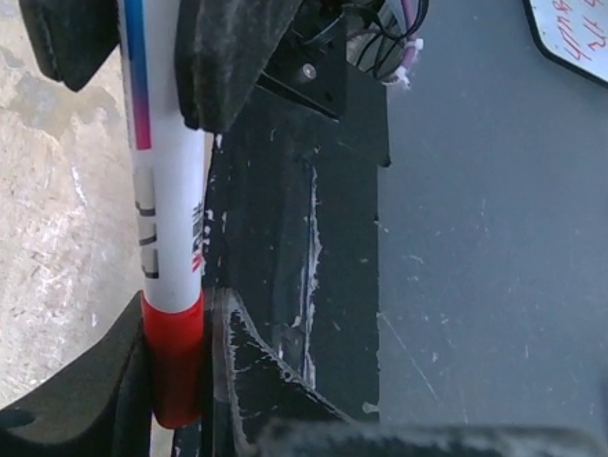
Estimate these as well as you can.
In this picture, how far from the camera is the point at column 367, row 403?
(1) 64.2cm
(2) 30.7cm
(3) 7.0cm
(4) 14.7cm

(2) 30.7cm

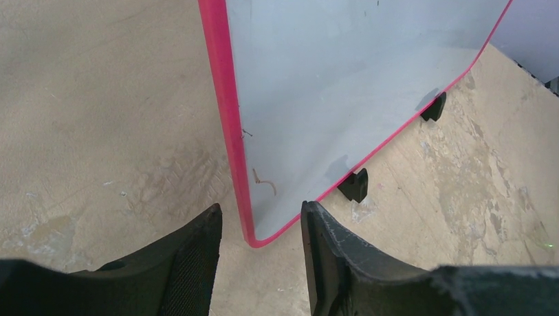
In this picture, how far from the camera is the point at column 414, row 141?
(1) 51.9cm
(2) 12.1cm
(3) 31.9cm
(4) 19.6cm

(3) 31.9cm

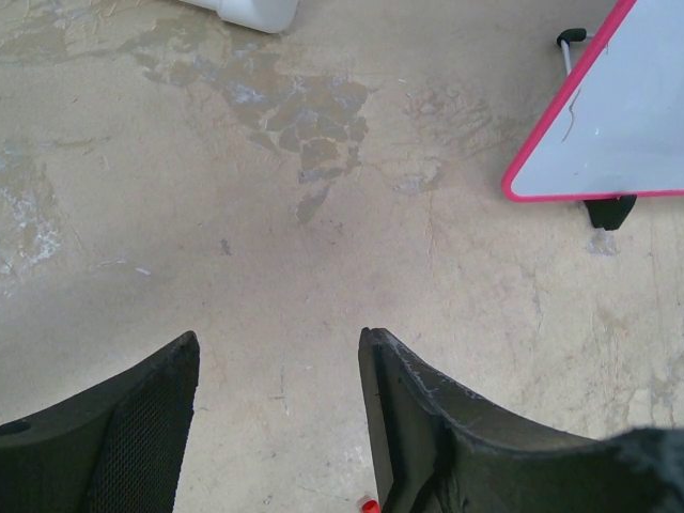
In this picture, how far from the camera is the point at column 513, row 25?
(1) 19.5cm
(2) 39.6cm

(2) 39.6cm

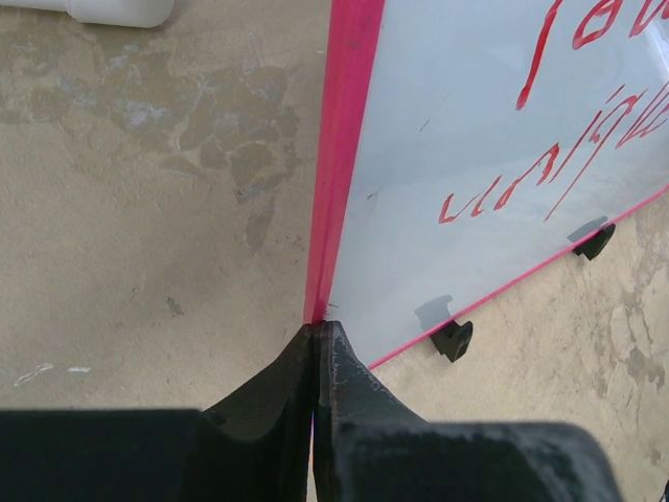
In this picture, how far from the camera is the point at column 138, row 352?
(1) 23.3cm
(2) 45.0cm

(1) 23.3cm

